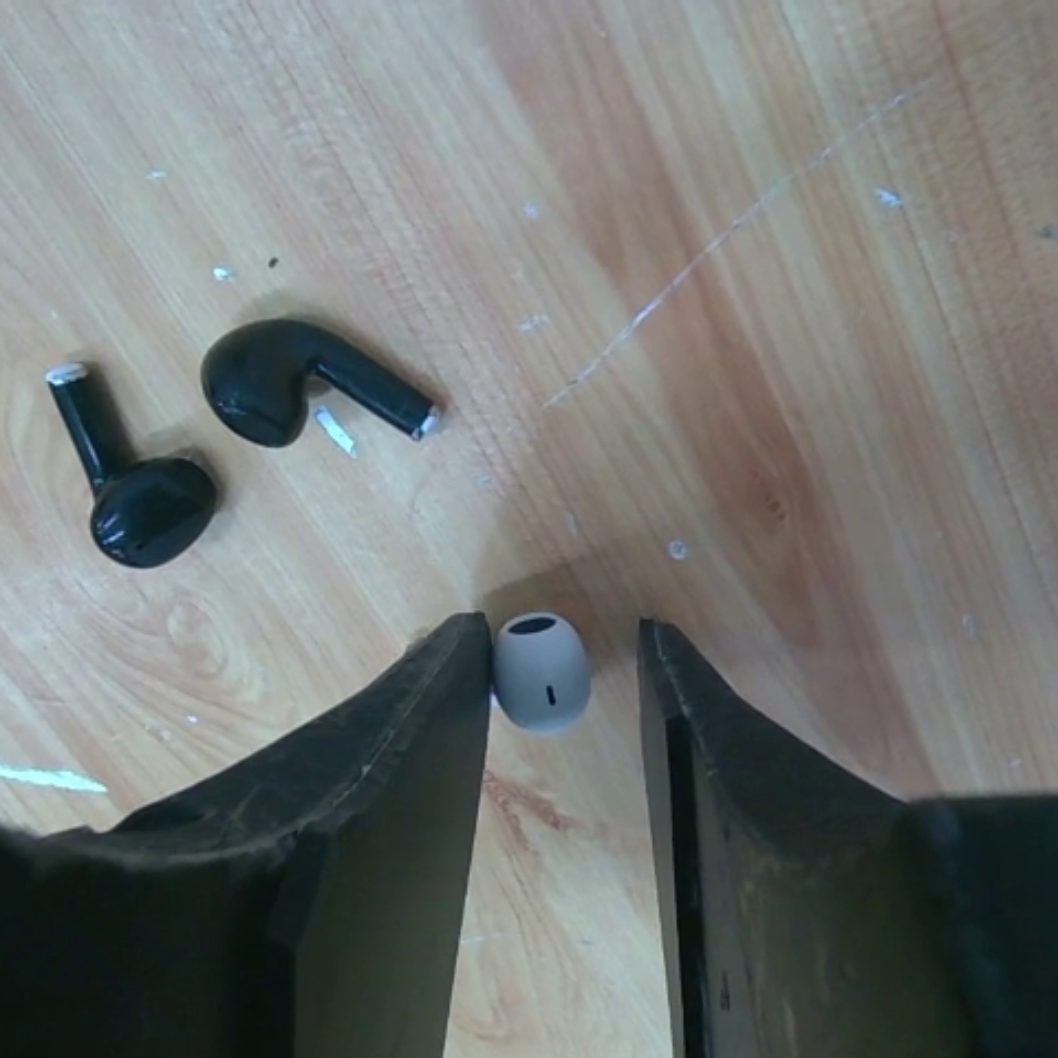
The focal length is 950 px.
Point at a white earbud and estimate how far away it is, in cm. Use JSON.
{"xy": [541, 660], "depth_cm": 14.6}
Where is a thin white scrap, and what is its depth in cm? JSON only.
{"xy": [67, 781], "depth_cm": 18.5}
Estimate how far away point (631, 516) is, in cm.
14.1
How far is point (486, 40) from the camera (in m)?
0.114
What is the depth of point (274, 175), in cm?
12.5
